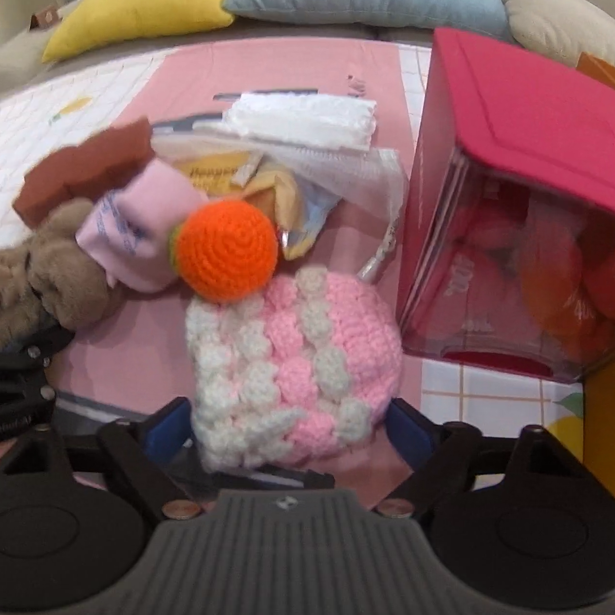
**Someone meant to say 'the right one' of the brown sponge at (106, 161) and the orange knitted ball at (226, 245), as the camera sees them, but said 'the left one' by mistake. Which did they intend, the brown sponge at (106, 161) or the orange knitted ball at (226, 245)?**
the orange knitted ball

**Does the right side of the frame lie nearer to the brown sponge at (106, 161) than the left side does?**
no

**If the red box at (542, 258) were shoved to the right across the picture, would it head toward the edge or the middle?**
the edge

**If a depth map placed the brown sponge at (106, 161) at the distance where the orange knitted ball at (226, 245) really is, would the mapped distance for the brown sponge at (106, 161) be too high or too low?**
too low

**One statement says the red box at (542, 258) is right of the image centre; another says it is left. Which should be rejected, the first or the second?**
the second

